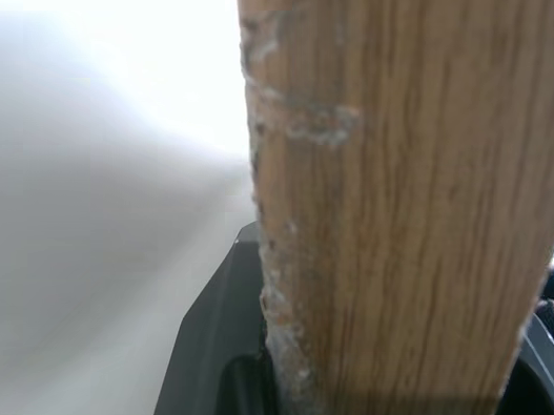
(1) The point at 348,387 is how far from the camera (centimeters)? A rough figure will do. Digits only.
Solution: 6
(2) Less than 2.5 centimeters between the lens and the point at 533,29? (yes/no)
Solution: no
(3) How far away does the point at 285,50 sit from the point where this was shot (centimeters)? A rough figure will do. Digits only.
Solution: 5
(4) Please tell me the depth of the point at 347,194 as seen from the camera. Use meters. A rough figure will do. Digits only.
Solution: 0.06
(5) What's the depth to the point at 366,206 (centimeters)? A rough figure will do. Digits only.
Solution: 6
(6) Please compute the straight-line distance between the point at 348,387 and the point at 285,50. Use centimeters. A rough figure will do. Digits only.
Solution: 5
